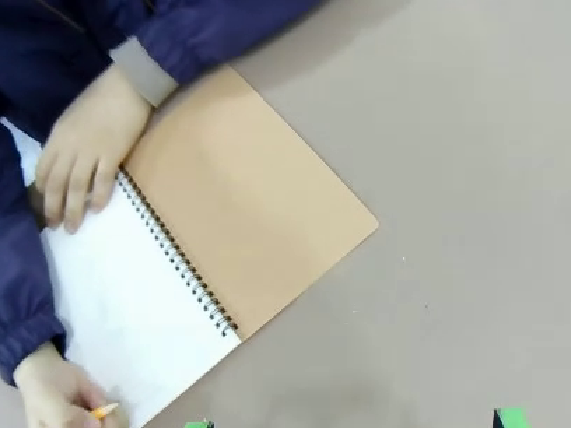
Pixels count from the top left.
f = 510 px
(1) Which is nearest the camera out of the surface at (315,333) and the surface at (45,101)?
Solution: The surface at (315,333)
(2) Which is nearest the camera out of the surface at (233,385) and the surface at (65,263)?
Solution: The surface at (233,385)
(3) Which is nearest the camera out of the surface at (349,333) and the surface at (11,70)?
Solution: The surface at (349,333)
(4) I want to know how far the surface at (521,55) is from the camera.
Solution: Approx. 38.0 cm
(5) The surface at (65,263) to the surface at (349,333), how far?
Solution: Approx. 26.7 cm
